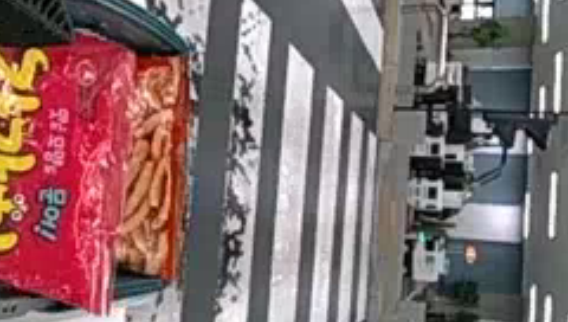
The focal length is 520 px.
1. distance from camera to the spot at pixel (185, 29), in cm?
Around 214.6cm
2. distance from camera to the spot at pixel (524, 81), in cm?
Around 1438.8cm
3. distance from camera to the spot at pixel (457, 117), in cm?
Around 967.0cm
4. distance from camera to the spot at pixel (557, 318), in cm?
Around 868.2cm
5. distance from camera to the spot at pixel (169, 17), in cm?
Around 203.0cm
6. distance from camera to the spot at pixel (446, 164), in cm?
Around 950.3cm
